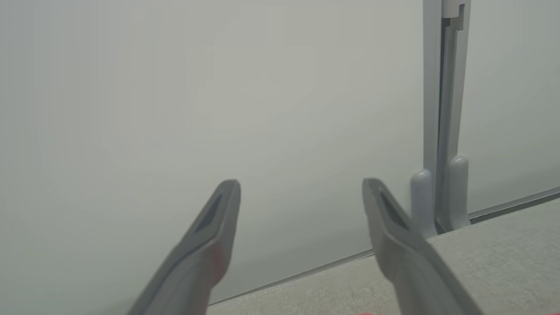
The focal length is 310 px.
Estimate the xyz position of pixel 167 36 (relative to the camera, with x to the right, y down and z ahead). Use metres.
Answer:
(-0.110, -0.119, 0.318)

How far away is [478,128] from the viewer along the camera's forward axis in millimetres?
469

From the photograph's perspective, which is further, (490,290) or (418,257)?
(490,290)

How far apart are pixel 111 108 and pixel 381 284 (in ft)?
1.04

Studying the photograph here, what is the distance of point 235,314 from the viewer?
0.858 feet

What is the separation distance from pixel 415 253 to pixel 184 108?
31.2 centimetres

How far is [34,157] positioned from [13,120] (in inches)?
1.79

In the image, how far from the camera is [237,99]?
13.84 inches

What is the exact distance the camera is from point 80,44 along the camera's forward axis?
1.002ft

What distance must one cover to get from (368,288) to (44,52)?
14.22 inches

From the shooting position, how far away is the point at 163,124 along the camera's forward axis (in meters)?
0.36

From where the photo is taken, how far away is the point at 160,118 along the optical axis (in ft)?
1.15

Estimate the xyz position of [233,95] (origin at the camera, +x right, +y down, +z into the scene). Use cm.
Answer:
(-5.0, -6.8, 34.8)

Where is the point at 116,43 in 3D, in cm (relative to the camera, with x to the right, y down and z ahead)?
(-15.7, -11.0, 31.4)

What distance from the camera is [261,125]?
380 mm

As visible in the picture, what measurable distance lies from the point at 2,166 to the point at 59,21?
0.586 ft

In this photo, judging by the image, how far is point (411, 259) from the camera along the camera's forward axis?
0.229ft

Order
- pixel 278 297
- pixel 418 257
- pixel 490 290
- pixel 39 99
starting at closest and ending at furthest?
1. pixel 418 257
2. pixel 490 290
3. pixel 278 297
4. pixel 39 99

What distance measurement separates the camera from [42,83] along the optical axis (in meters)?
0.32

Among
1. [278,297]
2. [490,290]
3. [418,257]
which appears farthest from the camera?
[278,297]

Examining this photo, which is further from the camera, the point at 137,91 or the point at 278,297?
the point at 137,91

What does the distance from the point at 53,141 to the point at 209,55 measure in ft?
0.63

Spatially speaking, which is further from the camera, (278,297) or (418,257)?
(278,297)
